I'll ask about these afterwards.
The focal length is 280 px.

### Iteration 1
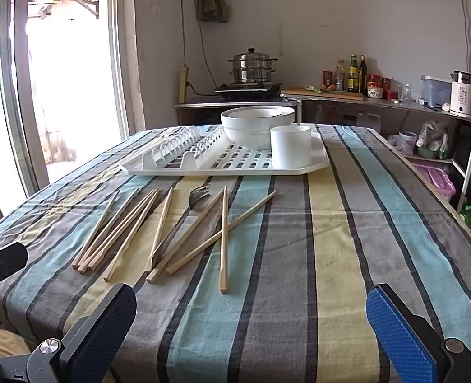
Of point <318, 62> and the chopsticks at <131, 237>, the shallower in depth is the chopsticks at <131, 237>.

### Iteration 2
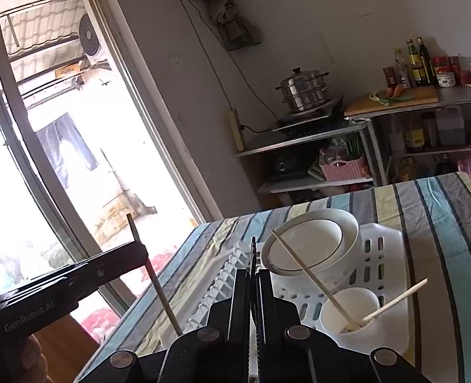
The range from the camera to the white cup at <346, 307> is 10.9 inches.
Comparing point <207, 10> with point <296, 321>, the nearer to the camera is point <296, 321>.
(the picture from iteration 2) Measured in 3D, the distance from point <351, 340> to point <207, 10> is 71.5 inches.
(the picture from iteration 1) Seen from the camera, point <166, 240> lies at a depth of 11.1 inches.
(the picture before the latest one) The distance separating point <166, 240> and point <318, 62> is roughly 68.3 inches.
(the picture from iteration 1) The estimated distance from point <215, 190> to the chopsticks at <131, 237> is 5.9 inches.
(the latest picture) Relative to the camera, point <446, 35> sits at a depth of 37.5 inches.
